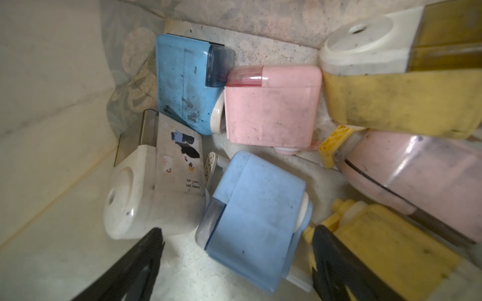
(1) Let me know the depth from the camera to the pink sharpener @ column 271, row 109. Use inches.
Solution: 5 inches
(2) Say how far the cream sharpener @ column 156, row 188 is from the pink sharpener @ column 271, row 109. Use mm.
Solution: 104 millimeters
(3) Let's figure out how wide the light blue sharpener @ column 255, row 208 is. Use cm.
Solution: 8 centimeters
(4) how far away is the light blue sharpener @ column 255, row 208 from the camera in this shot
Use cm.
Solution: 12 centimeters
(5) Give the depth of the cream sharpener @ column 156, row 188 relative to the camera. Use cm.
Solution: 12 centimeters
